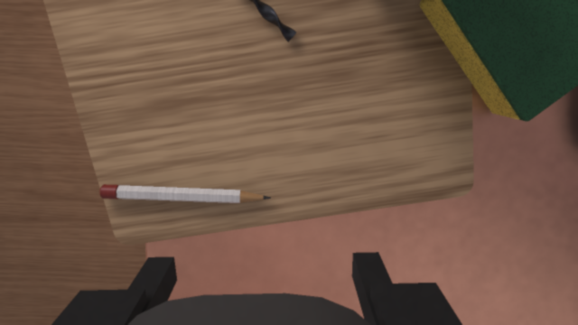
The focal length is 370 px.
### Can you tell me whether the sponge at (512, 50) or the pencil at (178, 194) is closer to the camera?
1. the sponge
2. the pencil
1

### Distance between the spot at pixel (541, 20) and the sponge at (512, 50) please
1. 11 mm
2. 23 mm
2

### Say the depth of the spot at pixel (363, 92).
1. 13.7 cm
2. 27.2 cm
2

